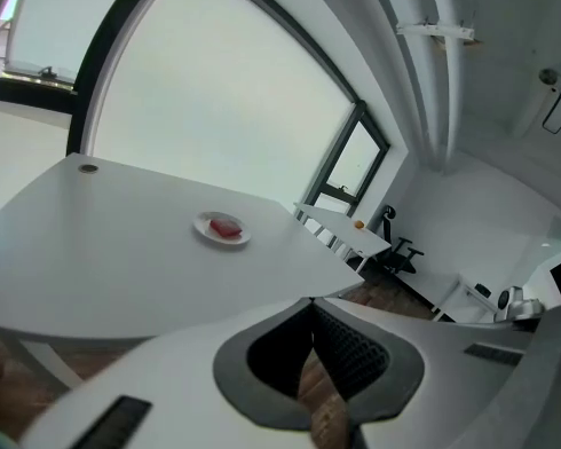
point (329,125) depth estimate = 125.0 cm
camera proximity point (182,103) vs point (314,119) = point (182,103)
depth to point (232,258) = 36.5 cm
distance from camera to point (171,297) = 22.4 cm
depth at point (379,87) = 85.0 cm
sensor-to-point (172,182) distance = 54.6 cm
